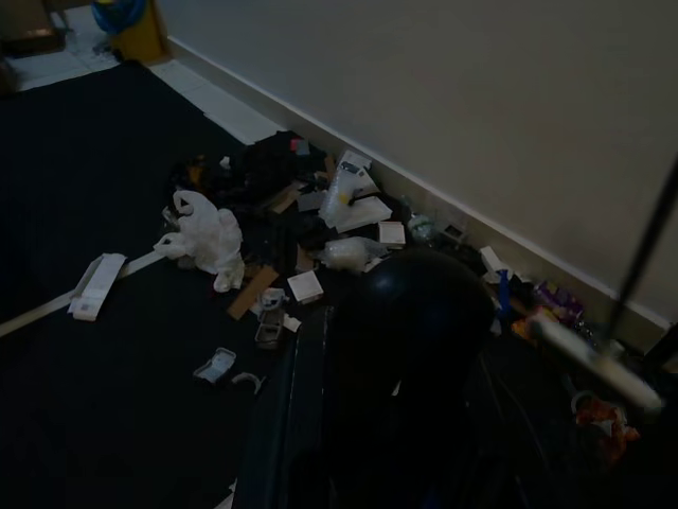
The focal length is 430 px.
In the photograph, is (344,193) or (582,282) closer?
(582,282)

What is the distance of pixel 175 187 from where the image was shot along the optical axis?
36.11 inches

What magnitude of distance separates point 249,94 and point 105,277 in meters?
0.723

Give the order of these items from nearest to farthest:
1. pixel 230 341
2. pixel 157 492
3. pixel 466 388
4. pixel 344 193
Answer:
pixel 466 388
pixel 157 492
pixel 230 341
pixel 344 193

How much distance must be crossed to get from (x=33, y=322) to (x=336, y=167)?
2.259 feet

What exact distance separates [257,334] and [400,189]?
45.2 cm

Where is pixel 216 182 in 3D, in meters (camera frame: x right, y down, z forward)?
(-0.274, -0.148, 0.920)

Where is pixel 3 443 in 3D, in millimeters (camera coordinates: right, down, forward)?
(-466, 262, 585)

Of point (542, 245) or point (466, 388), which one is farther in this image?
point (542, 245)

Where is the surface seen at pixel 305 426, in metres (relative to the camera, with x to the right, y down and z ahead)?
(-0.006, 0.026, 0.064)

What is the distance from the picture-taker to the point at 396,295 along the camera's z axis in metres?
0.071

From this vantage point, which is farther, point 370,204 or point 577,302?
point 370,204

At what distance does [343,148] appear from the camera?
1.040 m

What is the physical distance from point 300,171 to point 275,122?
28.7 centimetres

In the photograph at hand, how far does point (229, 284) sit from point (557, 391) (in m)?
0.566

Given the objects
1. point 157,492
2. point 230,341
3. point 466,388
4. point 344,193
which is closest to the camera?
point 466,388

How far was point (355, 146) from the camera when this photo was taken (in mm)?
1008

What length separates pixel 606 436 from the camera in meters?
0.573

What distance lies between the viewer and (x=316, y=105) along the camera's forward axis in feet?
3.510

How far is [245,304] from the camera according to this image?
0.747m

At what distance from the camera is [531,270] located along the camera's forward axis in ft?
2.555

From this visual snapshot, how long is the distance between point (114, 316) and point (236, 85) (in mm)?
839

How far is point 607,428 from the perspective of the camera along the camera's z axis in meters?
0.572
